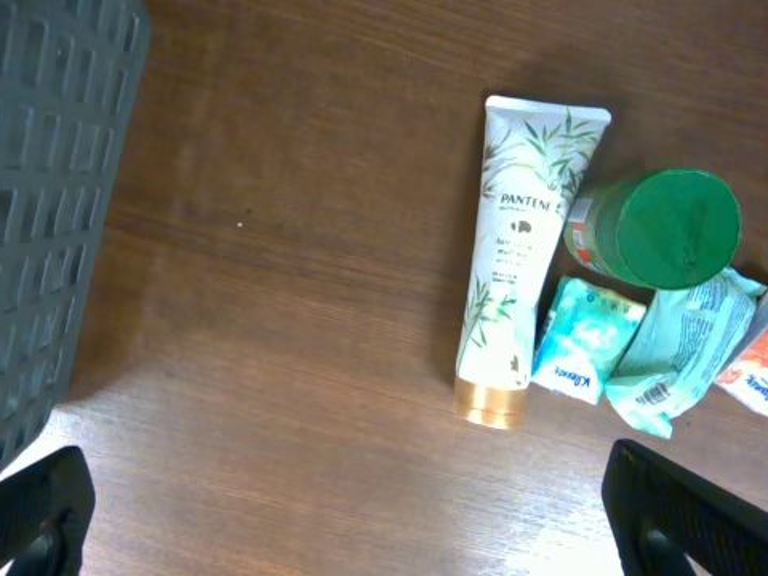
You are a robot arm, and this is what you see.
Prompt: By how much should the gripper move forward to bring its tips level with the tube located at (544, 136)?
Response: 265 mm

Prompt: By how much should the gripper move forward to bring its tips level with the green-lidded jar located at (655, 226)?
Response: 191 mm

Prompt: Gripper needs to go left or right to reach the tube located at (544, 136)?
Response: Right

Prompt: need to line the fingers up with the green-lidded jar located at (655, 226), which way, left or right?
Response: Right

